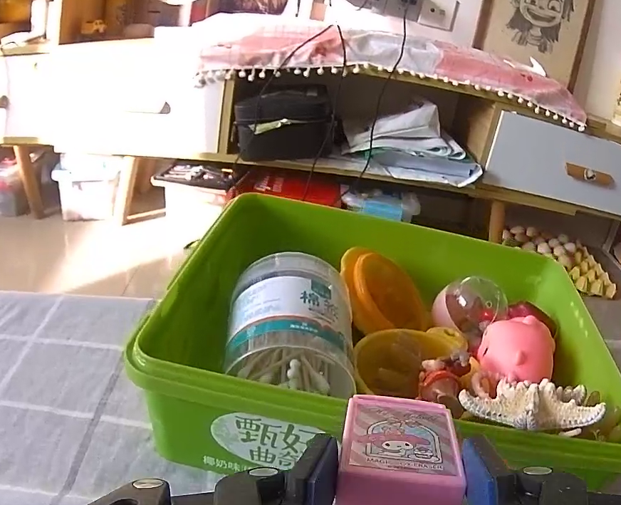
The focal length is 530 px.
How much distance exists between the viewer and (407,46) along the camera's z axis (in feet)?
3.465

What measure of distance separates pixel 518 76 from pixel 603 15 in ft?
1.379

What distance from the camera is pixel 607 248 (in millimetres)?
1439

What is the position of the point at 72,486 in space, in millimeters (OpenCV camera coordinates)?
(-121, 107, 224)

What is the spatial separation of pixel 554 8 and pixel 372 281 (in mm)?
1193

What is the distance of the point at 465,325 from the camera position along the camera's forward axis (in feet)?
1.099

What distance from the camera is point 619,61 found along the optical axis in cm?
121.3

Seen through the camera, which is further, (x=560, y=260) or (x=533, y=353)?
(x=560, y=260)

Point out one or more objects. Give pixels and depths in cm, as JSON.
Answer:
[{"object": "pink eraser", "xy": [402, 459], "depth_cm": 13.5}, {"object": "green box", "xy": [176, 308], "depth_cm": 27.3}]

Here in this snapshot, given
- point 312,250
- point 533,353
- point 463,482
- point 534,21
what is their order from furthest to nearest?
1. point 534,21
2. point 312,250
3. point 533,353
4. point 463,482

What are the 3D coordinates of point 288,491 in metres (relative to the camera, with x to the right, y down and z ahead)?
(-0.006, 0.049, 0.102)

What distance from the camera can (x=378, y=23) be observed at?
1.185m

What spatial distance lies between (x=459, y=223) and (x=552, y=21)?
23.96 inches

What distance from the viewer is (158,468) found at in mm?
243

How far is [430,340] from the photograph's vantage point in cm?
31.3

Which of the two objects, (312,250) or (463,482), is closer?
(463,482)

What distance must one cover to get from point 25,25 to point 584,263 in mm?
1533

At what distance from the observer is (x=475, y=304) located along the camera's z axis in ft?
1.106
